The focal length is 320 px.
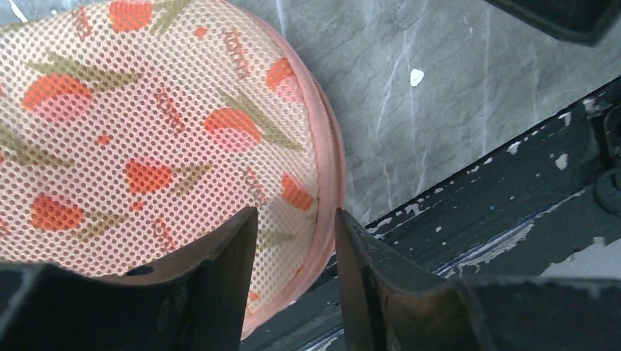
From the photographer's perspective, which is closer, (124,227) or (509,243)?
(124,227)

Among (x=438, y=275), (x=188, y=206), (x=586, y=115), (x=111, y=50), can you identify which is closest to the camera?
(x=438, y=275)

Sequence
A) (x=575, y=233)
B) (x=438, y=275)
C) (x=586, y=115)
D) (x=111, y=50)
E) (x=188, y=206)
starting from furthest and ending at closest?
(x=575, y=233) → (x=586, y=115) → (x=188, y=206) → (x=111, y=50) → (x=438, y=275)

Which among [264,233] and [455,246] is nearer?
[264,233]

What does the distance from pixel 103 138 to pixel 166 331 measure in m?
0.116

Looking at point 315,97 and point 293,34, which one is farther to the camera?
point 293,34

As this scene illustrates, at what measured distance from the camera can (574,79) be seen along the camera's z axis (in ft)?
0.697

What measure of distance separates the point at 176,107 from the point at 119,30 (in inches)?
1.58

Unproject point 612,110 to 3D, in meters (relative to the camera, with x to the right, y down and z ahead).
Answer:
(0.203, -0.044, 0.212)

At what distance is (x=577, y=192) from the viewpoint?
0.234 m

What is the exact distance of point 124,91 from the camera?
0.488 ft

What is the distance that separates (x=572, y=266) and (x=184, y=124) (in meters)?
0.305

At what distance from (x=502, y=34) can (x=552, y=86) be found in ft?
0.174

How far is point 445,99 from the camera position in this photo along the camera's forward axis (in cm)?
20.4

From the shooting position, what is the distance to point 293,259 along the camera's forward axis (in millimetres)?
176

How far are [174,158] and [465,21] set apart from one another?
0.613ft

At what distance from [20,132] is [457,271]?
274mm

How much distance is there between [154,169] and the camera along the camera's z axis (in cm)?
16.1

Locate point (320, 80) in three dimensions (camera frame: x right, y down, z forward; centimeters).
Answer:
(0.6, -5.7, 19.1)

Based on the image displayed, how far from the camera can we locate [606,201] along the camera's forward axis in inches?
9.33

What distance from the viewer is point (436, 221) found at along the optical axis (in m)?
0.227

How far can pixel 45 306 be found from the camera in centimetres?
4.4

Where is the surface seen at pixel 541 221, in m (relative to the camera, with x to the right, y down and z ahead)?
(0.172, 0.034, 0.235)
